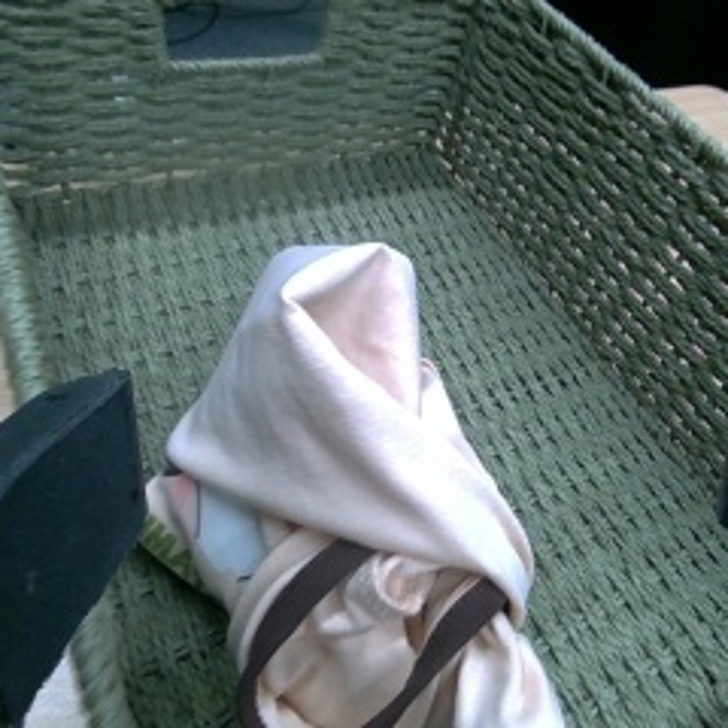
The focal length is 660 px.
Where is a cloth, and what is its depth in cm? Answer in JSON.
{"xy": [320, 453], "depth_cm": 17.1}
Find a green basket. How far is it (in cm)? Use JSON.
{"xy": [459, 141], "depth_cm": 39.5}
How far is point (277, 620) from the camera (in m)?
0.17
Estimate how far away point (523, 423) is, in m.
0.30
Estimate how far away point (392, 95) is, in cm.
37.9
